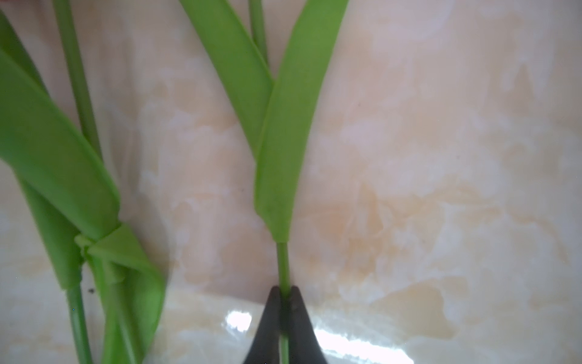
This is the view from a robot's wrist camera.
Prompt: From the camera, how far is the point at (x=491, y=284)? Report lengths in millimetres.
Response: 93 mm

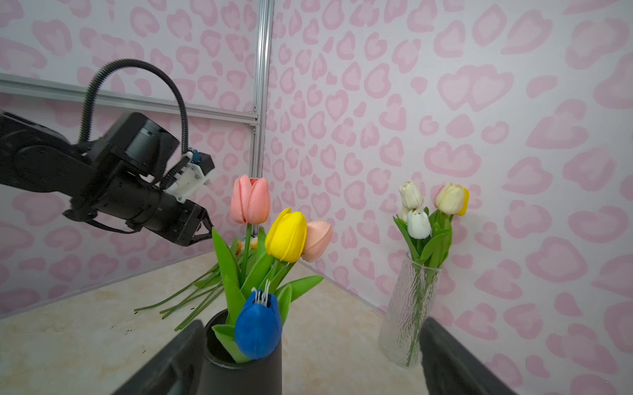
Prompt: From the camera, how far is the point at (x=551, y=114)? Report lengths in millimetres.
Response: 392 mm

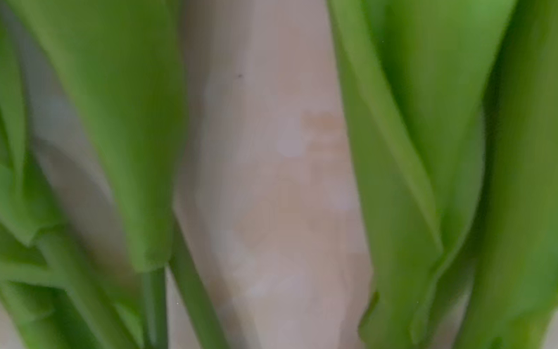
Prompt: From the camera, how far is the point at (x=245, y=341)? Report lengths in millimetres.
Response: 112 mm

